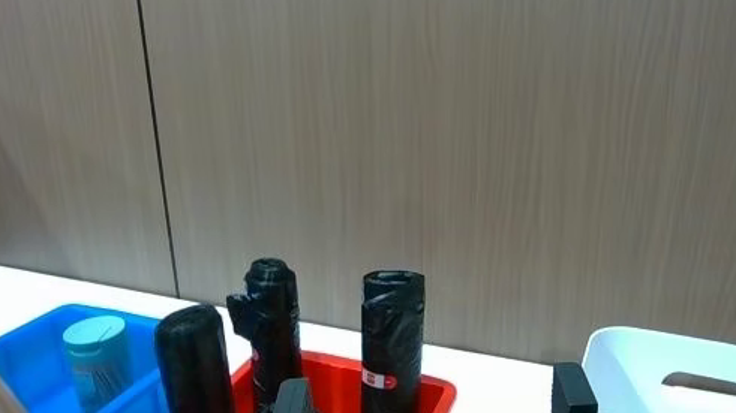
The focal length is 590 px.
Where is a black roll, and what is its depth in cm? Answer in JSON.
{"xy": [393, 307], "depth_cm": 41.6}
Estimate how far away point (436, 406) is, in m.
0.440
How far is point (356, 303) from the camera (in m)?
0.673
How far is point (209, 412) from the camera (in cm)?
37.2
